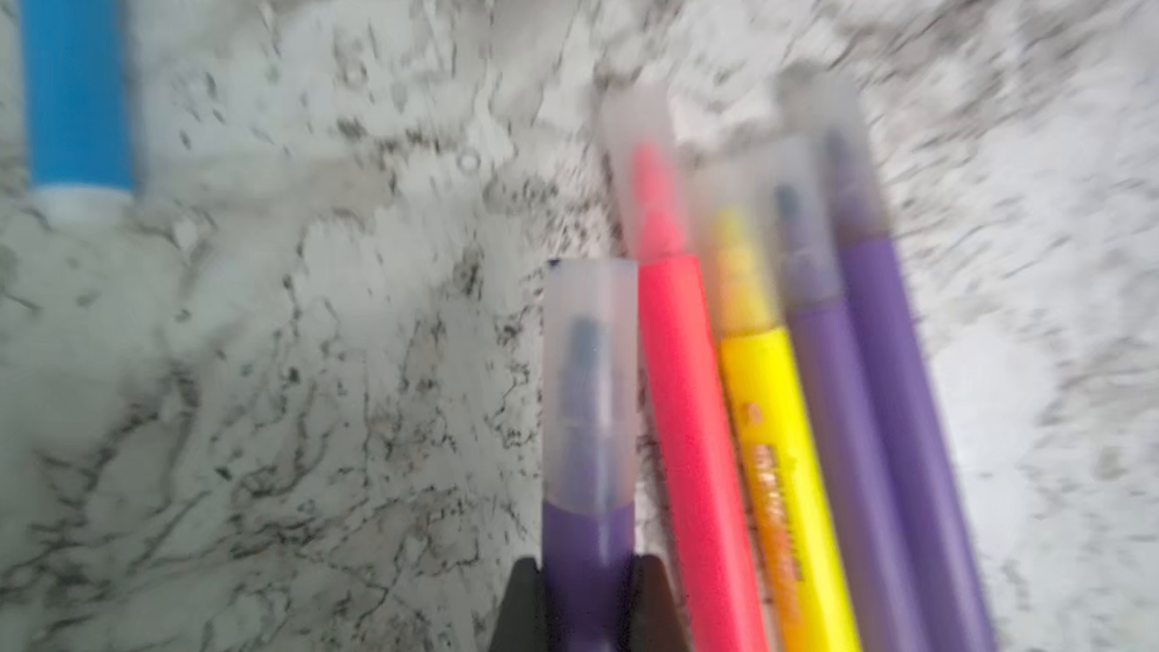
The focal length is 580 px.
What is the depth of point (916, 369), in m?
0.129
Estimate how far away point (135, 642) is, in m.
0.113
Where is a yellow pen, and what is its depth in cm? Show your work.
Position in the image: (761, 370)
Edge pixels: (748, 476), (817, 461)
Size in pixels = √((817 − 748)² + (476 − 461)²) = 71 px
True size ≈ 1.5 cm
Depth = focal length × true size / size in pixels = 580 × 1.5 / 71 = 12.3 cm
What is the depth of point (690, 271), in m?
0.126
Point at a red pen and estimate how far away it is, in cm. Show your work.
Position in the image: (679, 352)
Edge pixels: (656, 428), (728, 415)
Size in pixels = √((728 − 656)² + (428 − 415)²) = 73 px
True size ≈ 1.5 cm
Depth = focal length × true size / size in pixels = 580 × 1.5 / 73 = 11.9 cm
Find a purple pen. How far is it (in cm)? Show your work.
Position in the image: (603, 584)
Edge pixels: (543, 513), (633, 514)
Size in pixels = √((633 − 543)² + (514 − 513)²) = 90 px
True size ≈ 1.2 cm
Depth = focal length × true size / size in pixels = 580 × 1.2 / 90 = 7.7 cm
